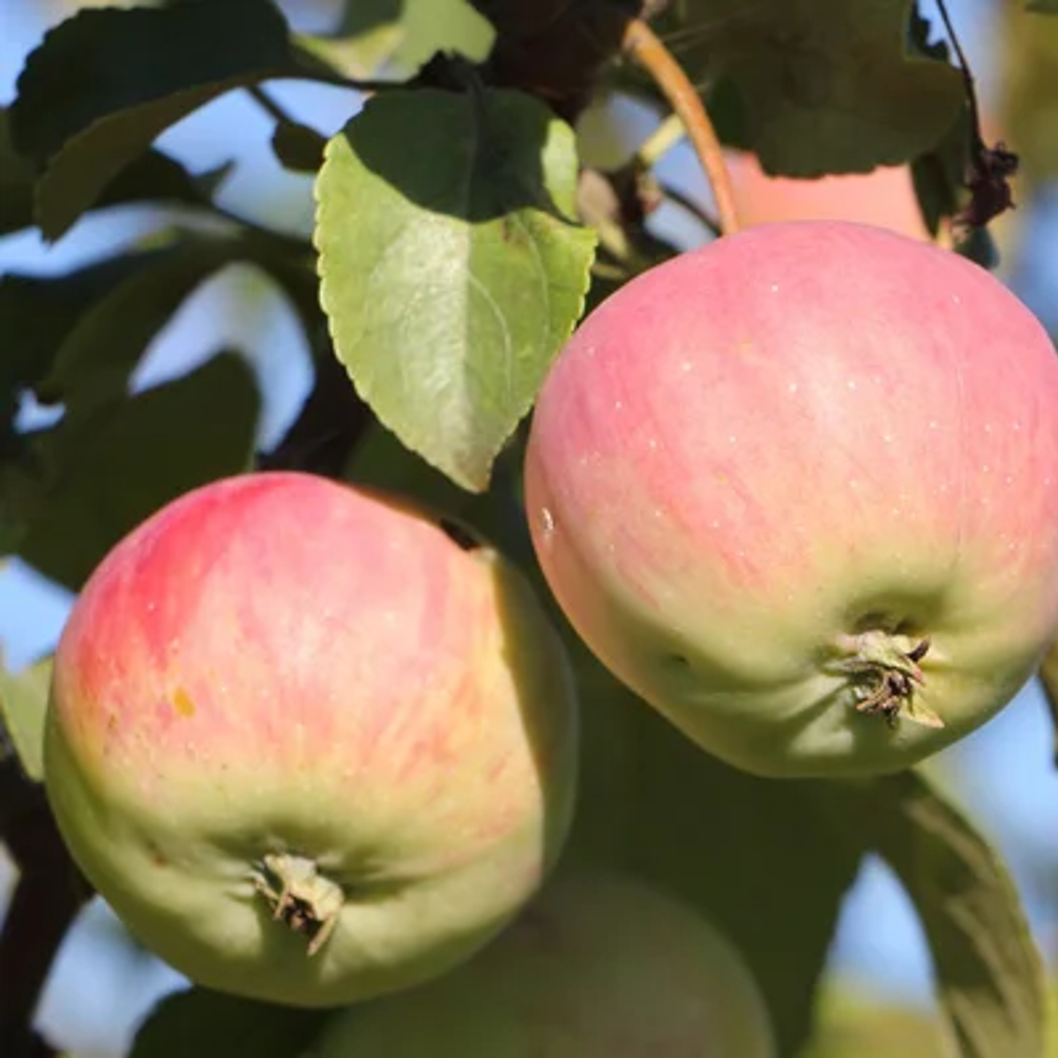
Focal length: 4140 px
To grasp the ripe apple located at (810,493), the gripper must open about 6.6 centimetres.
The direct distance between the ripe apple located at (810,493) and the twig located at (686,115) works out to 8.0 centimetres.
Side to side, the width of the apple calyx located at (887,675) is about 1.1 centimetres.
